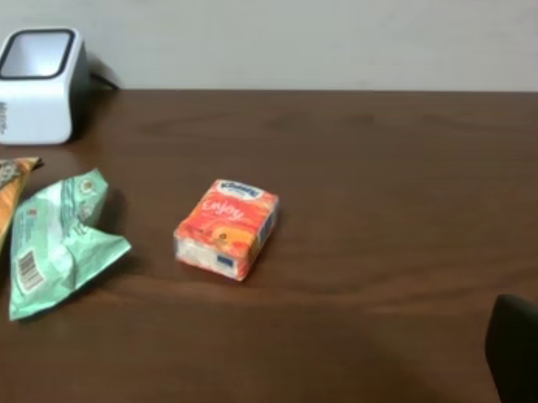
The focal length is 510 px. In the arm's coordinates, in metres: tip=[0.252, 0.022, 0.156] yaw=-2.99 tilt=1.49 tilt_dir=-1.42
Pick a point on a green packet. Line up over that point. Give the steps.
Green packet: at (64, 250)
Going straight down, the gripper lands: below the image
Gap right in the image ≈ -0.102 m
Gap up in the image ≈ 0.180 m
Image right, in the arm's axes = (cos(yaw), sin(yaw)) = (cos(-2.99), sin(-2.99)) = (-0.989, -0.151)
Image up, in the arm's axes = (-sin(yaw), cos(yaw)) = (0.151, -0.989)
Move = gap right × image right + gap up × image up = -0.102 × (-0.989, -0.151) + 0.180 × (0.151, -0.989) = (0.128, -0.163) m
New position = tip + move = (0.252, 0.022) + (0.128, -0.163) = (0.380, -0.141) m
Distance to move = √(0.128² + (-0.163)²) = 0.207 m
Lined up before the move (within 0.02 m)? 0.207 ≥ 0.02, so no
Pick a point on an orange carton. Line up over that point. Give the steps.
Orange carton: at (222, 233)
Going straight down, the gripper lands: below the image
Gap right in the image ≈ -0.005 m
Gap up in the image ≈ 0.202 m
Image right, in the arm's axes = (cos(yaw), sin(yaw)) = (cos(-2.99), sin(-2.99)) = (-0.989, -0.151)
Image up, in the arm's axes = (-sin(yaw), cos(yaw)) = (0.151, -0.989)
Move = gap right × image right + gap up × image up = -0.005 × (-0.989, -0.151) + 0.202 × (0.151, -0.989) = (0.035, -0.199) m
New position = tip + move = (0.252, 0.022) + (0.035, -0.199) = (0.287, -0.177) m
Distance to move = √(0.035² + (-0.199)²) = 0.202 m
Lined up before the move (within 0.02 m)? 0.202 ≥ 0.02, so no
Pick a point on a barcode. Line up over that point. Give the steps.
Barcode: at (30, 278)
Going straight down, the gripper lands: below the image
Gap right in the image ≈ -0.123 m
Gap up in the image ≈ 0.170 m
Image right, in the arm's axes = (cos(yaw), sin(yaw)) = (cos(-2.99), sin(-2.99)) = (-0.989, -0.151)
Image up, in the arm's axes = (-sin(yaw), cos(yaw)) = (0.151, -0.989)
Move = gap right × image right + gap up × image up = -0.123 × (-0.989, -0.151) + 0.170 × (0.151, -0.989) = (0.147, -0.150) m
New position = tip + move = (0.252, 0.022) + (0.147, -0.150) = (0.399, -0.128) m
Distance to move = √(0.147² + (-0.150)²) = 0.210 m
Lined up before the move (within 0.02 m)? 0.210 ≥ 0.02, so no
